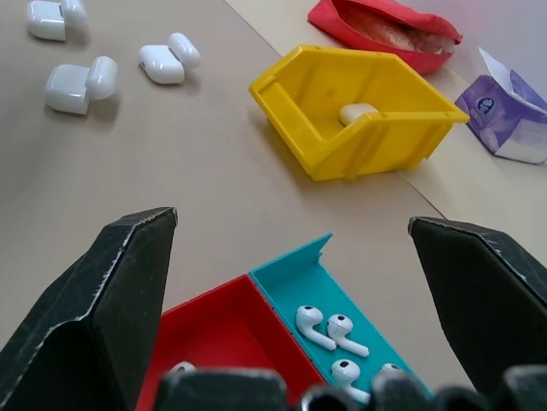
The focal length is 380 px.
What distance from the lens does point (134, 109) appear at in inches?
12.96

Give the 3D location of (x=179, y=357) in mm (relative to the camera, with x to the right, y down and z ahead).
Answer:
(-48, 78, 196)

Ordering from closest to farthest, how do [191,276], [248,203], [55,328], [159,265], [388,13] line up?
[55,328] < [159,265] < [191,276] < [248,203] < [388,13]

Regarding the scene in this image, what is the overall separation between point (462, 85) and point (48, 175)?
0.697 m

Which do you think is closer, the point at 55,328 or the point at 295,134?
the point at 55,328

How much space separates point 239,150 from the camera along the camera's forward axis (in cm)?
33.7

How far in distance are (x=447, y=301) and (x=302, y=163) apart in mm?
238

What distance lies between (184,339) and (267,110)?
218 mm

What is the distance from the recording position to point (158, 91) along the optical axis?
1.179 ft

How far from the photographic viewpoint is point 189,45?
1.224 feet

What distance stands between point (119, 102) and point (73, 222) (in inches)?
5.43

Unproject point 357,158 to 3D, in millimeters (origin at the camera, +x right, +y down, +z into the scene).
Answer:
(72, -41, 329)

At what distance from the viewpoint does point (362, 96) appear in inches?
17.33

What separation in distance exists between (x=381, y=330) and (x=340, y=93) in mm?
262

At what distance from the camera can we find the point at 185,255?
245mm

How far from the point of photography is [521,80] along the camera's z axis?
0.558m

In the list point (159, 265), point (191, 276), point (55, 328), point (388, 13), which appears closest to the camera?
point (55, 328)

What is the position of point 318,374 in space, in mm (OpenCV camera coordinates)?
(22, 83, 189)

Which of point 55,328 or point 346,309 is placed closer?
point 55,328

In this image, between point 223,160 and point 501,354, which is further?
point 223,160

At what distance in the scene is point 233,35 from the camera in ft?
1.671

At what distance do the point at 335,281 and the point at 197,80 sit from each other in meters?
0.255

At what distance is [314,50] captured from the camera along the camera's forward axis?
1.178ft
